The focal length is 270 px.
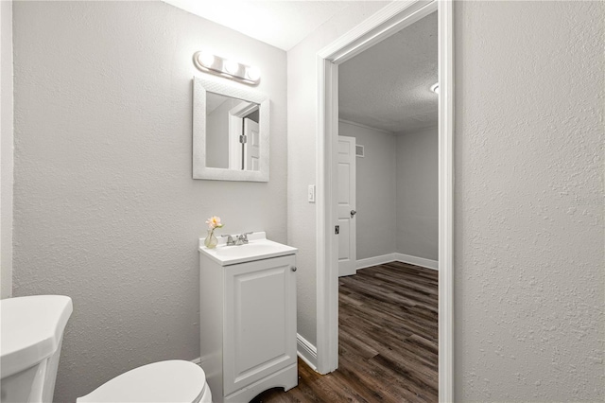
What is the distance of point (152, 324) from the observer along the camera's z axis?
5.27 ft

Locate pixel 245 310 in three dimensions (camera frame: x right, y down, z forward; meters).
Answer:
(-0.31, 0.60, 1.47)

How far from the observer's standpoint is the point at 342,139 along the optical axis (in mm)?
3936

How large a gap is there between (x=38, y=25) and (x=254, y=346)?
1962 millimetres

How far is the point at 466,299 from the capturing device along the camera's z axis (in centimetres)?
107

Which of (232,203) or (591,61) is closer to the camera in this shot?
(591,61)

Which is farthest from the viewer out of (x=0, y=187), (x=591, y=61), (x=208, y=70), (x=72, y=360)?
(x=208, y=70)

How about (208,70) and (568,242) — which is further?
(208,70)

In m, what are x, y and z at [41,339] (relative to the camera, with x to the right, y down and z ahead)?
(-0.64, 0.34, 0.65)

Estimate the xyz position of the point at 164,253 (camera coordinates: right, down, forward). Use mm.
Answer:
(-845, 315, 1635)

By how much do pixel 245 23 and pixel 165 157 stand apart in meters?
1.05

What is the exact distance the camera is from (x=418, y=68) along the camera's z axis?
247cm

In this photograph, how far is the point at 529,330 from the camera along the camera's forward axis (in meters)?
0.92

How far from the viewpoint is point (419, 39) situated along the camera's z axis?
2.01 metres

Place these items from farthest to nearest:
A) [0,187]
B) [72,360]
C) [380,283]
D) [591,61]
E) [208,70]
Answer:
[380,283], [208,70], [72,360], [0,187], [591,61]

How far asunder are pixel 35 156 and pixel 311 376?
1961mm

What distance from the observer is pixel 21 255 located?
4.14ft

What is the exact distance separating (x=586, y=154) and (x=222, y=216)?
177 cm

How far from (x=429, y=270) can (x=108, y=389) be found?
4.33 m

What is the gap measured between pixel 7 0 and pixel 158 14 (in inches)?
26.0

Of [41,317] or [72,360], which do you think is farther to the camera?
[72,360]

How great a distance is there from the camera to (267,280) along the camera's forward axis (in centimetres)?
155

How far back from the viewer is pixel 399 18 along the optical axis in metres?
1.34
